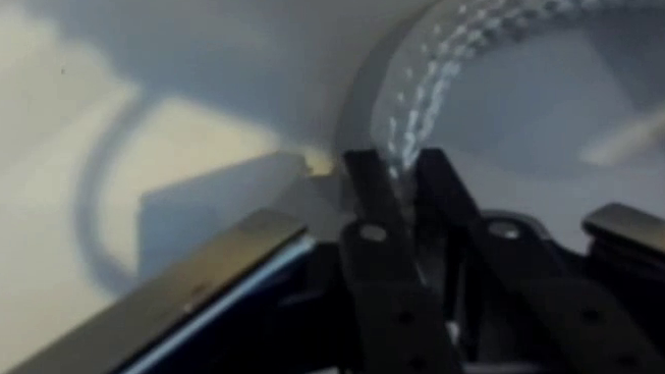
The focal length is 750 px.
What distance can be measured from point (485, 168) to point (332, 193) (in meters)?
0.038

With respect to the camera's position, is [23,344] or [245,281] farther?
[23,344]

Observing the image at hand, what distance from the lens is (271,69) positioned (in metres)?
0.178

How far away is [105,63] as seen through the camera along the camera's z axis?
0.575 ft

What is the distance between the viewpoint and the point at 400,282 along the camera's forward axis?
4.44 inches

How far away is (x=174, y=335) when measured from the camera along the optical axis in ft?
0.334

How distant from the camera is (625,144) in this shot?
0.617 feet

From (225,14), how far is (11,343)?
0.099m

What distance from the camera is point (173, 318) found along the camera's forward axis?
0.343ft

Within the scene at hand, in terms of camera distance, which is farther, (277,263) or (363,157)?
(363,157)

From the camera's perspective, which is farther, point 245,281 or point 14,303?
point 14,303

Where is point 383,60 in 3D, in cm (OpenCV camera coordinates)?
(1.2, -3.1, 18.0)

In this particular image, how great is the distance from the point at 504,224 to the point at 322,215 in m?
0.059

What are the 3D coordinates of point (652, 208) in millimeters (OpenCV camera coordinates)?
(78, 5, 192)

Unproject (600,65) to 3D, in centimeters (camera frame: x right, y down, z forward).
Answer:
(6.4, -2.9, 18.4)

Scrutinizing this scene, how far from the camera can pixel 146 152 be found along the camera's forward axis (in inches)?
7.08

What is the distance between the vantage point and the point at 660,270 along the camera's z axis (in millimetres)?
125

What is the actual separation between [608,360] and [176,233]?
0.116 meters

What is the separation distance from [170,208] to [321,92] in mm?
47

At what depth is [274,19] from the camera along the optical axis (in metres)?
0.176

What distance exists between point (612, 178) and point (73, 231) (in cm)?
13.3
